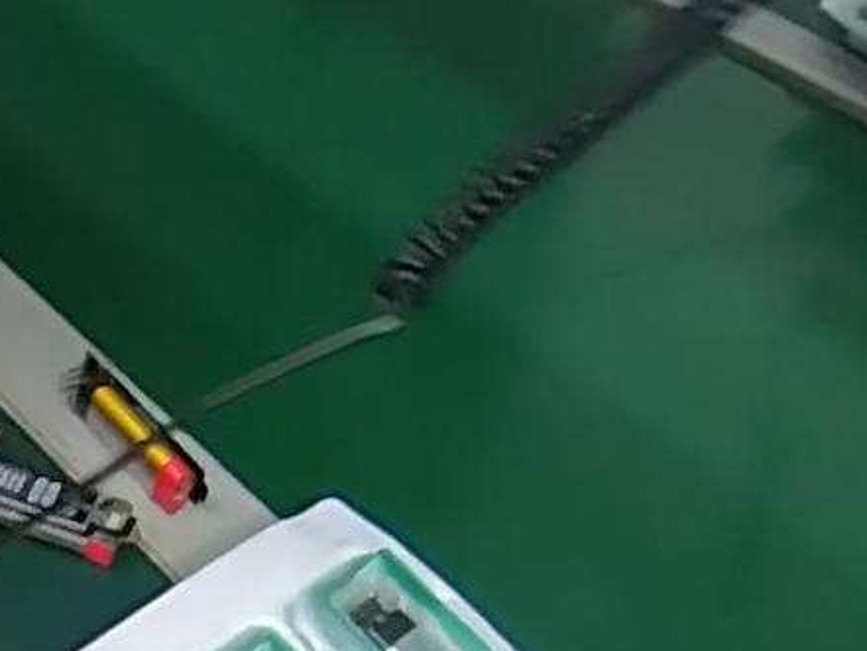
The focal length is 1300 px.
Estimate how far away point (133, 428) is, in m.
0.433
